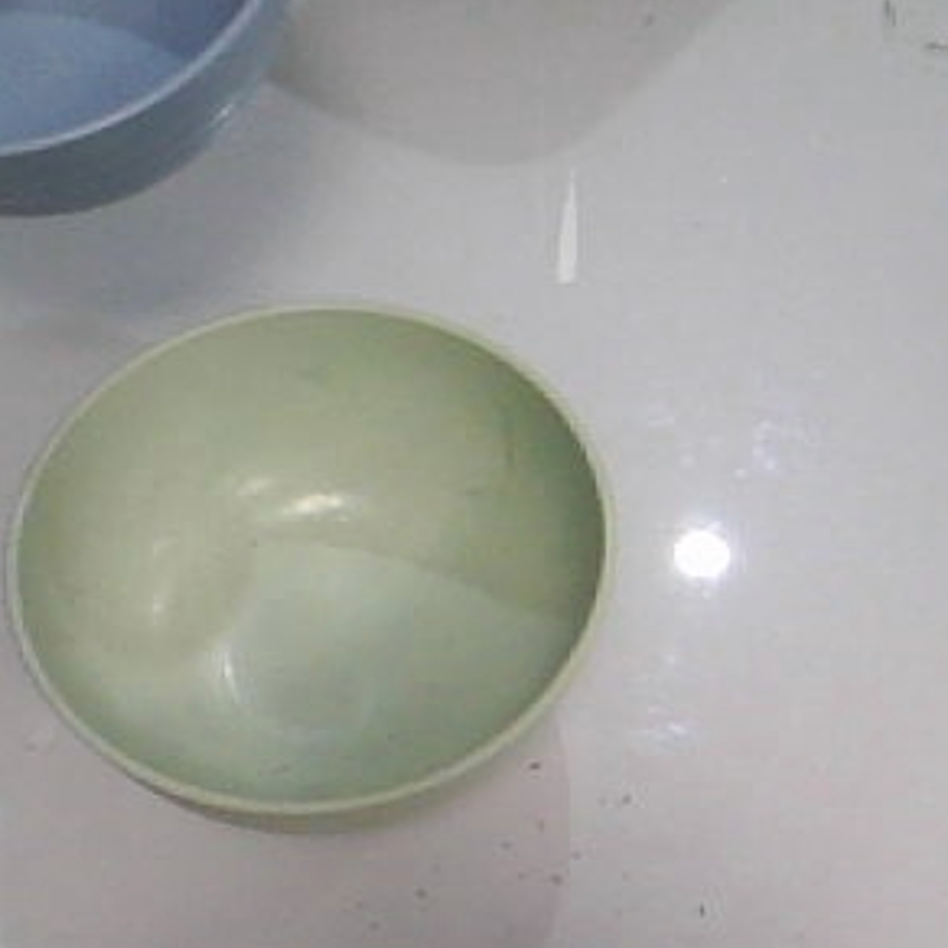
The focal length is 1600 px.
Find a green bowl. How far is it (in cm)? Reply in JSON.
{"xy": [311, 539], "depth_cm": 39.9}
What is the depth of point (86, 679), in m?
0.350
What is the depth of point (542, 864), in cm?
37.8
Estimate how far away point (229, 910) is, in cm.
37.2
